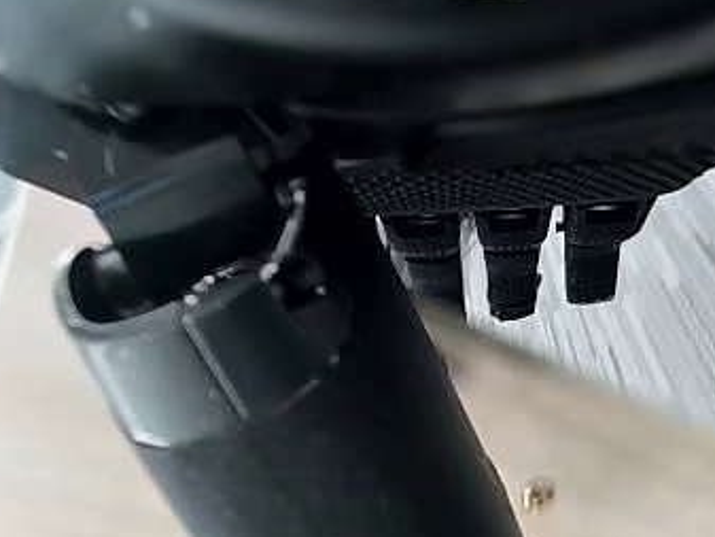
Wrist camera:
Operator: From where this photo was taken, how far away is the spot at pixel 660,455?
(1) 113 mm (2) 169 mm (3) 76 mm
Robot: (1)
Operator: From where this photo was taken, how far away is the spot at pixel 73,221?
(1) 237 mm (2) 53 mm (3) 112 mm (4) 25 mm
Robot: (3)
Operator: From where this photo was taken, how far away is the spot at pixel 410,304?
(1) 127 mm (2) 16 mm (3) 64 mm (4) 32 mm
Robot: (3)
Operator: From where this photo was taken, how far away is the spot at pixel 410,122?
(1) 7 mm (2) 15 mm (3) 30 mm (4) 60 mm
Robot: (4)
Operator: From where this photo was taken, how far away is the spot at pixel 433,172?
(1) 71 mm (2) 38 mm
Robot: (1)
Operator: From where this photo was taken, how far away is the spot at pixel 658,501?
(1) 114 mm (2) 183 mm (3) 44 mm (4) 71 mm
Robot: (1)
